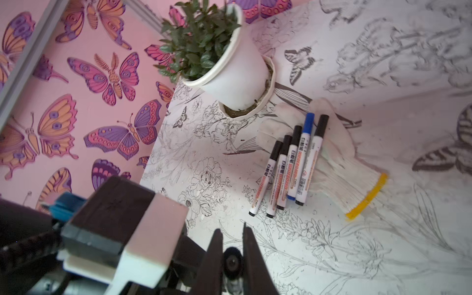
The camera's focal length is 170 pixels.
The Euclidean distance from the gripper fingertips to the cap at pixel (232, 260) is 0.014m.
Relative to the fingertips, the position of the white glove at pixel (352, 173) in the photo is higher.
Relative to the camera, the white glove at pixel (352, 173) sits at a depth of 0.229m.
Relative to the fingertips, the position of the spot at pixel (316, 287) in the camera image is lower.
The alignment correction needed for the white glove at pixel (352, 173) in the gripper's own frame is 0.166m to the right and 0.048m down.
